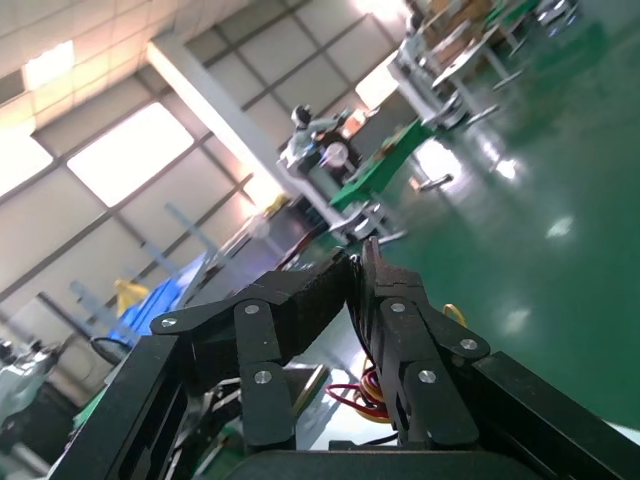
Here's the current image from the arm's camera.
1. Would you say the surface at column 378, row 129 lies more than 780 cm from where the camera is?
Options: No | Yes
No
2. Please compute the straight-line distance between the surface at column 519, row 111 and the surface at column 378, row 129.
Options: 193 cm | 93 cm
193 cm
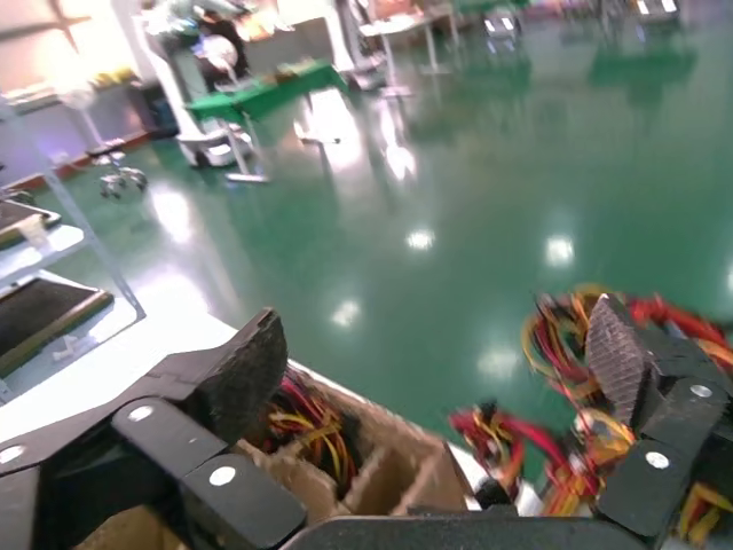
3. Would you say the surface at column 233, row 503 lies more than 10 cm from where the camera is?
Options: Yes | No
No
4. Please compute the straight-line distance between the surface at column 92, row 170 and the surface at column 324, row 257.
Options: 166 cm | 330 cm
330 cm
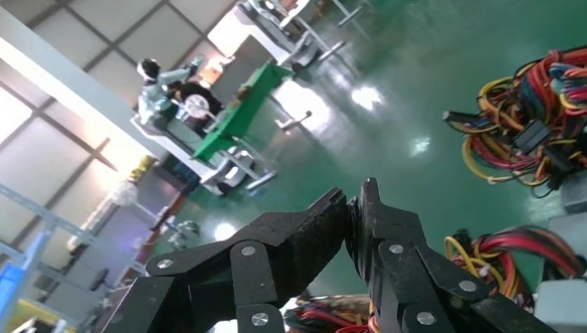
5. Would you say the surface at column 203, row 150 lies more than 300 cm from where the camera is?
Options: Yes | No
Yes
6. Please compute the straight-line distance between the surface at column 140, row 220 and the surface at column 551, row 248.
Options: 521 cm | 271 cm | 1000 cm
521 cm
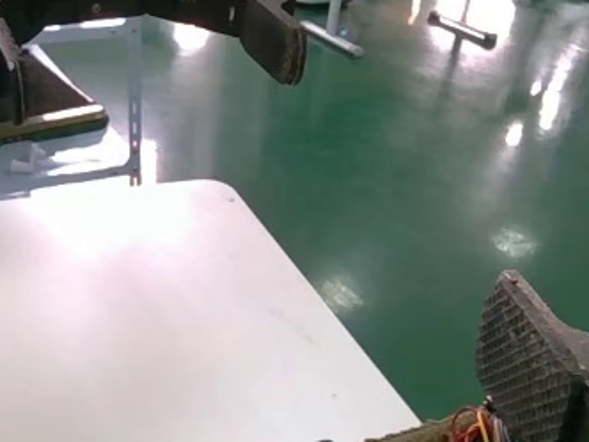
7. Would you say the surface at column 579, row 15 lies more than 300 cm from where the camera is?
Options: No | Yes
Yes
8. Please compute the straight-line distance between the surface at column 568, row 94 and the surface at column 300, row 302.
Options: 276 cm | 154 cm | 86 cm | 493 cm
276 cm
